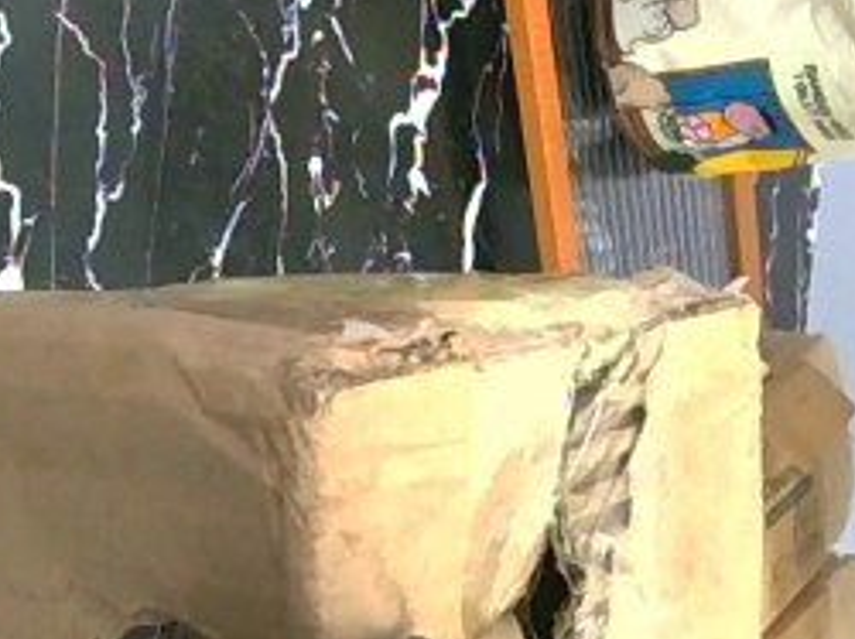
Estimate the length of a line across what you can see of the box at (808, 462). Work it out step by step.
Real span ≈ 11.3 cm
Edges: (808, 336), (808, 582)
Apparent span = 582 - 336 = 246 px
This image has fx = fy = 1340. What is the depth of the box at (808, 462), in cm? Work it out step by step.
Distance from the camera = focal length × real span / apparent span = 1340 × 11.3 / 246 = 61.6 cm
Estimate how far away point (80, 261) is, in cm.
37.4
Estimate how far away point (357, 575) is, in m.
0.132
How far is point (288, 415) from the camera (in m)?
0.126
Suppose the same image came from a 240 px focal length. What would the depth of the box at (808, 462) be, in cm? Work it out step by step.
Distance from the camera = focal length × real span / apparent span = 240 × 11.3 / 246 = 11.0 cm
